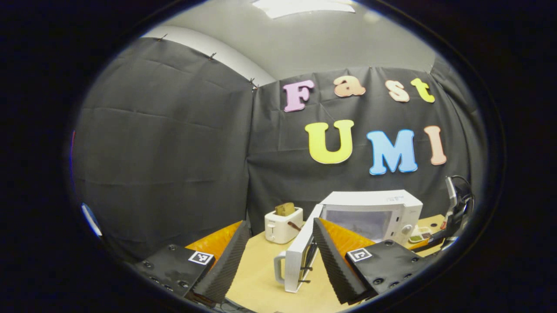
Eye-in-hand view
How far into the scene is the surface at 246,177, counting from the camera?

Approximately 1090 millimeters

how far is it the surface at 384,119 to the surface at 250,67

Approximately 2547 millimeters

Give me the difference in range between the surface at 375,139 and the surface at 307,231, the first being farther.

Approximately 432 millimeters

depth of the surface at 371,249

Approximately 58 millimeters

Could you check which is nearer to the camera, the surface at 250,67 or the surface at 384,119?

The surface at 384,119

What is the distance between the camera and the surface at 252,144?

Approximately 1140 millimeters

